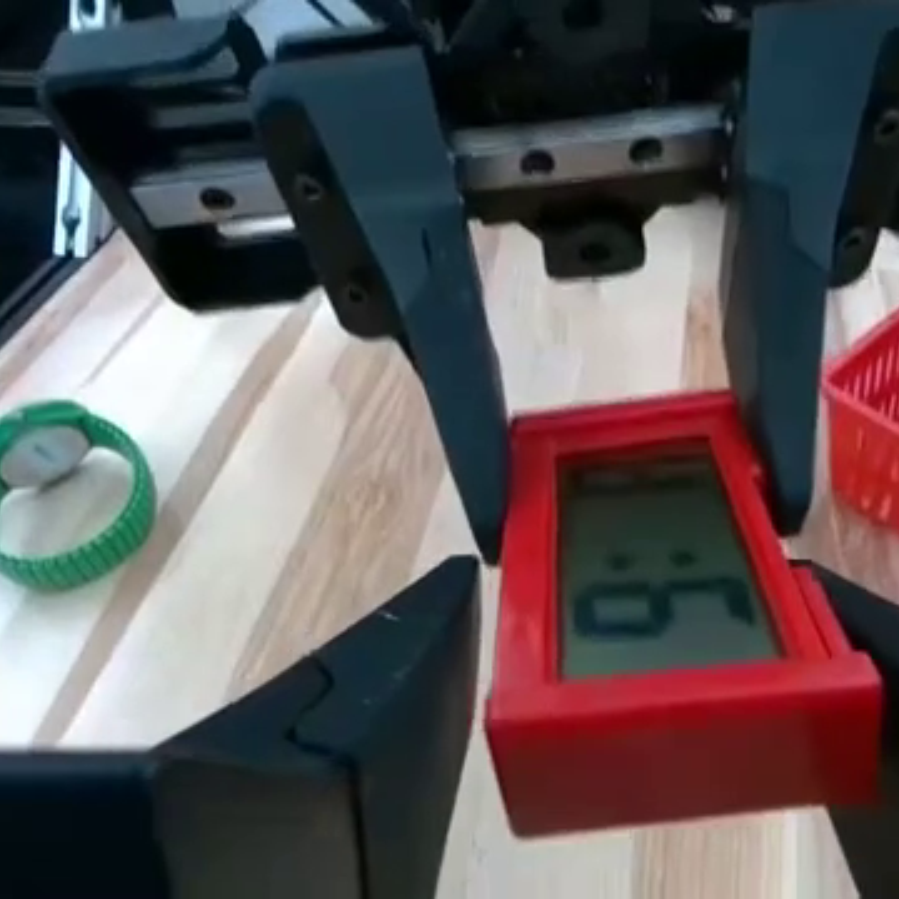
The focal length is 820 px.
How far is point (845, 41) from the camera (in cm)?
12.0
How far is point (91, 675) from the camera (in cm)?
26.4
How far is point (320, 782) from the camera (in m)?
0.05
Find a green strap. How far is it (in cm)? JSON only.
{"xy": [56, 573], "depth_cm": 27.9}
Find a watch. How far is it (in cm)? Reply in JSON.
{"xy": [33, 448], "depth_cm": 30.3}
